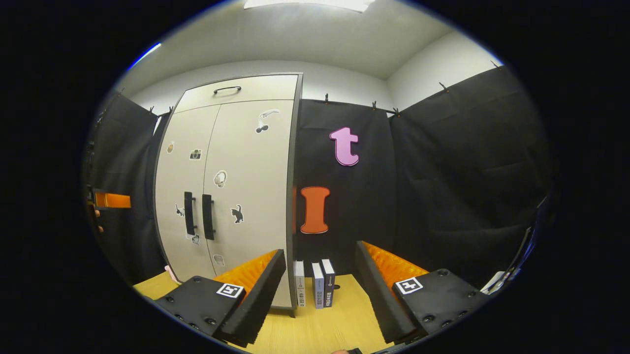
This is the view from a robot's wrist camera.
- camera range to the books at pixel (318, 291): 512 millimeters
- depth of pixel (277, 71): 1361 millimeters
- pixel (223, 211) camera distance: 383 millimeters
